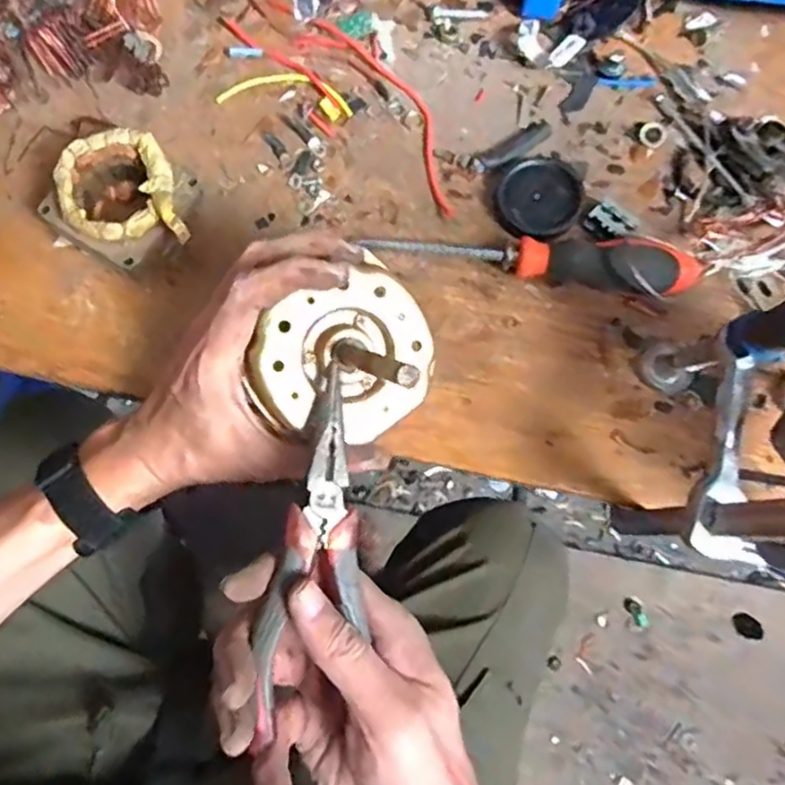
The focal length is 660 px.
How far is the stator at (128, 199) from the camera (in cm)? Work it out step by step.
Edges: (56, 161), (189, 236)
True size across the line of sight ~ 9.4 cm
Apparent size = sqrt((189 - 56)**2 + (236 - 161)**2) = 153 px
Distance from the camera = focal length * true size / apparent size = 660 * 9.4 / 153 = 40.5 cm
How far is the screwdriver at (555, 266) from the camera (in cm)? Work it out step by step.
Edges: (357, 241), (698, 282)
True size across the line of sight ~ 20.7 cm
Apparent size = sqrt((698 - 357)**2 + (282 - 241)**2) = 343 px
Distance from the camera = focal length * true size / apparent size = 660 * 20.7 / 343 = 39.8 cm
